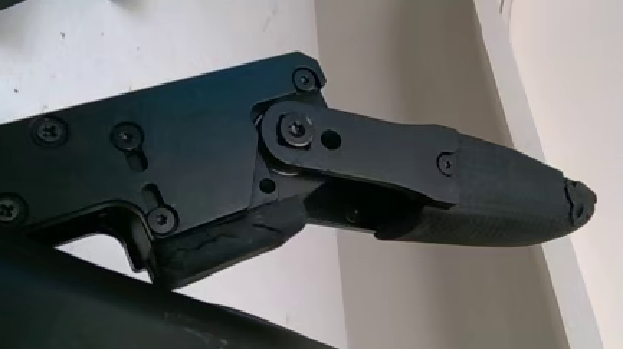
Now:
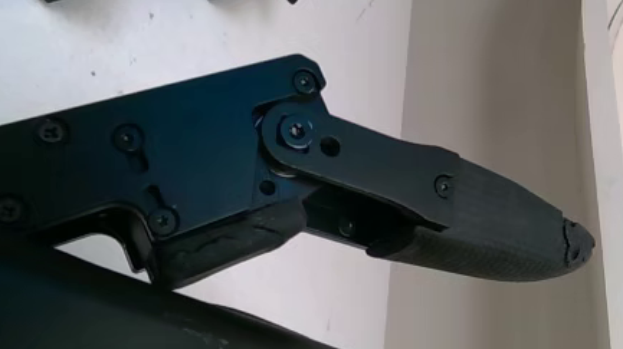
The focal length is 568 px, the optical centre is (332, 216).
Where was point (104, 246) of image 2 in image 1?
hidden
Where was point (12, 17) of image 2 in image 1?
out of view
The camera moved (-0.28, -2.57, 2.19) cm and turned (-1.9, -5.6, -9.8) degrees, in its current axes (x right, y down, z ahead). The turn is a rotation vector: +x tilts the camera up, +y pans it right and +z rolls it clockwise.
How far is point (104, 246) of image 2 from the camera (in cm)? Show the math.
In image 1: hidden, so can't triangulate
Depth by eye ≈ 25.1 cm
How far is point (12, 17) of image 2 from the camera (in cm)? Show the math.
In image 1: out of view, so can't triangulate
Depth by eye ≈ 20.6 cm
